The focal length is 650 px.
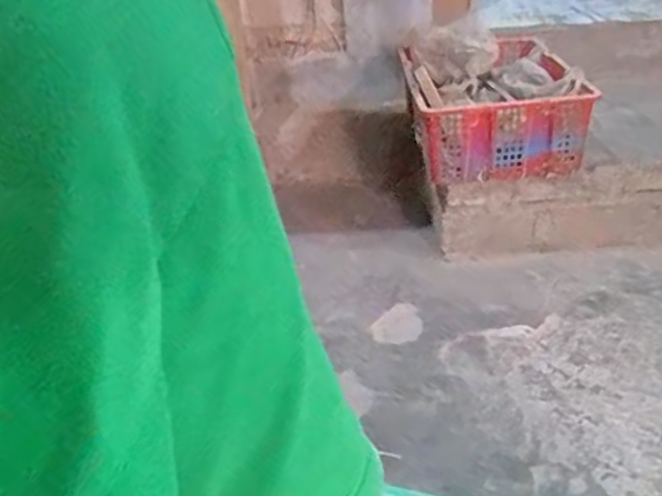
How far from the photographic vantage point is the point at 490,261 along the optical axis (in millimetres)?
1384

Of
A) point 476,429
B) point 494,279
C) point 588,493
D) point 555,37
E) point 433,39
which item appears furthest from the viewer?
point 555,37

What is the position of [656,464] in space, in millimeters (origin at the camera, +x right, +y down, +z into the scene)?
(473, 314, 922)

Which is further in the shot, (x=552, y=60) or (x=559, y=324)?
(x=552, y=60)

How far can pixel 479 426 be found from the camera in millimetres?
1004

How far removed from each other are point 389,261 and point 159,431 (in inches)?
49.88

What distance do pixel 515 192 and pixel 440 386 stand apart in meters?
0.459

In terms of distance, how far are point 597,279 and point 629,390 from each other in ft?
1.041

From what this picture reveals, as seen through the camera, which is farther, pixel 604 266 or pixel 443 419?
pixel 604 266

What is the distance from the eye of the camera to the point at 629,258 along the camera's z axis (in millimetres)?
1369

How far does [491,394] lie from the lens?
1063 millimetres

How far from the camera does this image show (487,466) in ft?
3.098

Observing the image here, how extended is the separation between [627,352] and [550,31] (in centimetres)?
109.3

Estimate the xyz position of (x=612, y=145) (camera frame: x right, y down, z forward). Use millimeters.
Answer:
(610, -222, 1373)

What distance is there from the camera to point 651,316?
1.196m

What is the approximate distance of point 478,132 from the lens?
1276 mm

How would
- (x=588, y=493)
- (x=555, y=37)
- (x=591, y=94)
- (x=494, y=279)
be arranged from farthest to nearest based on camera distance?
(x=555, y=37)
(x=494, y=279)
(x=591, y=94)
(x=588, y=493)

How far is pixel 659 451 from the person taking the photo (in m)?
0.939

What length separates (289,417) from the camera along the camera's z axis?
25.0 centimetres

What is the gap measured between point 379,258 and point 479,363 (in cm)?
40.5

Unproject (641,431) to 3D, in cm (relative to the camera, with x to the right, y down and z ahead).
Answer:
(47.8, 28.2, 97.5)

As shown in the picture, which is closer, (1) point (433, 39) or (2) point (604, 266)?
(2) point (604, 266)

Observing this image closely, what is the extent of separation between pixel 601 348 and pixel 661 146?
18.89 inches
